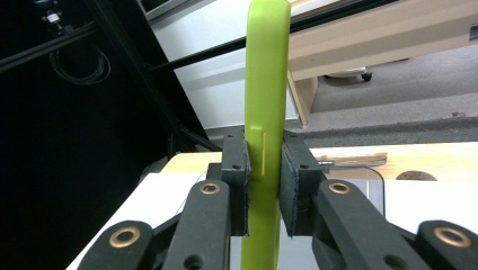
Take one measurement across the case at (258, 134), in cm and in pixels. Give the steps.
Physical size ≈ 1.4 cm
Edge pixels: (245, 134), (282, 135)
Size in the image = √((282 - 245)² + (135 - 134)²) = 37 px
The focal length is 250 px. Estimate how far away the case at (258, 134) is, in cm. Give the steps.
Depth = focal length × physical size / size in the image = 250 × 1.4 / 37 = 9.5 cm
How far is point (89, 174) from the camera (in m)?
1.302
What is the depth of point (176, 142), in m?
1.648
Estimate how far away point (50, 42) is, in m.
1.148
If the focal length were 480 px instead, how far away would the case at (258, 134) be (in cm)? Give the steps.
Depth = focal length × physical size / size in the image = 480 × 1.4 / 37 = 18.2 cm
